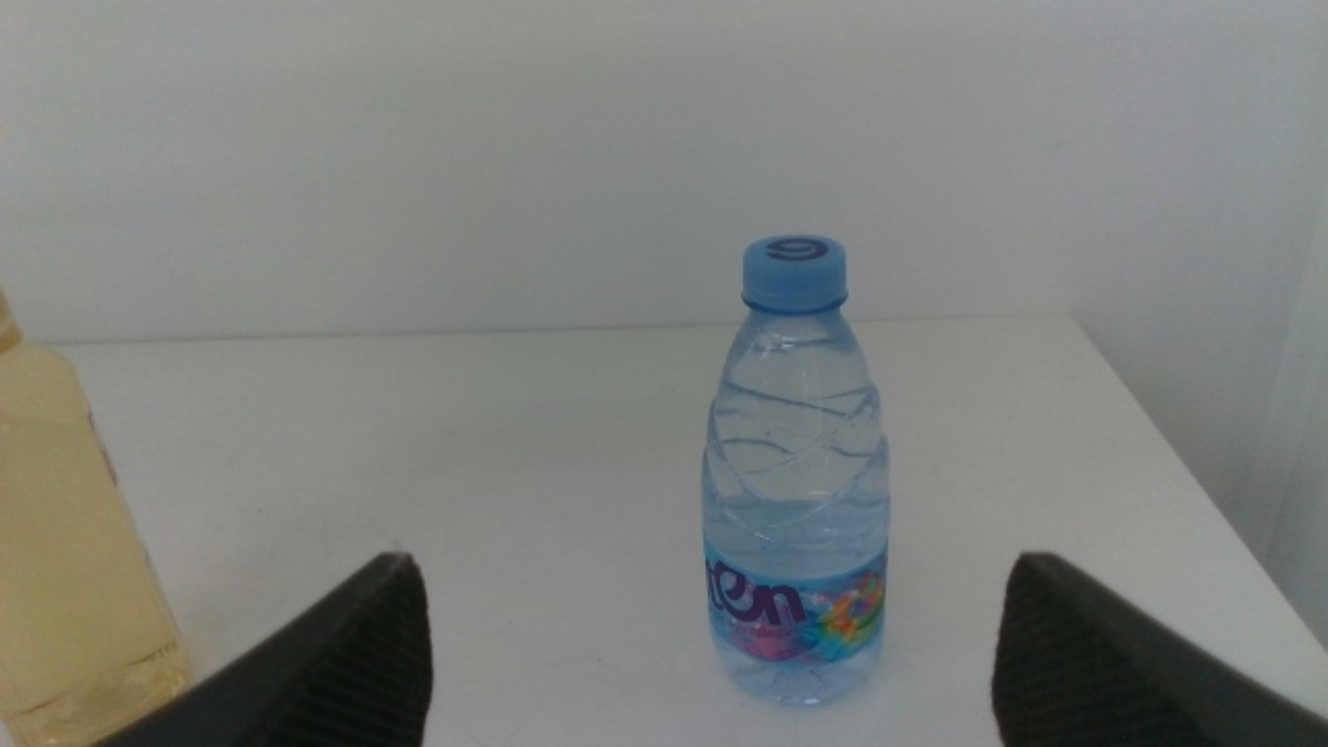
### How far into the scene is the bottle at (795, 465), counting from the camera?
about 29.7 cm

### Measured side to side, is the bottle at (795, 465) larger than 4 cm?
yes

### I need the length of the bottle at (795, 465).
about 16.2 cm

